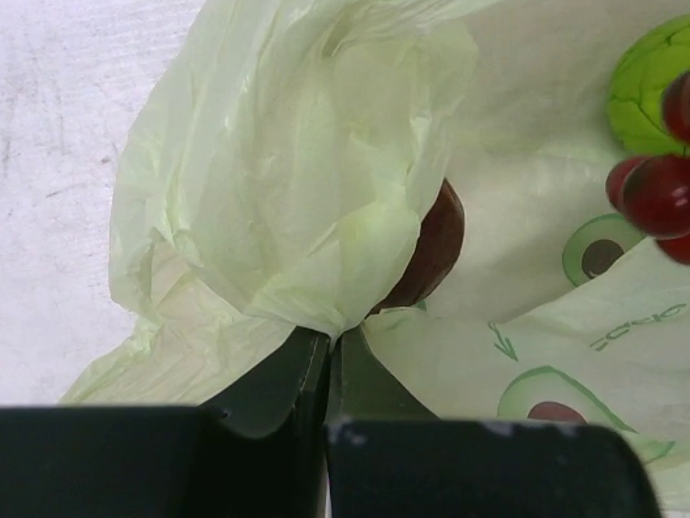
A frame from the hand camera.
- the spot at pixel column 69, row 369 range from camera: 25.0 cm
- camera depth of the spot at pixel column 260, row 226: 11.6 cm
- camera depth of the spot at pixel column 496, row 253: 25.7 cm
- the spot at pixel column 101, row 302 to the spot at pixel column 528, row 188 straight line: 22.0 cm
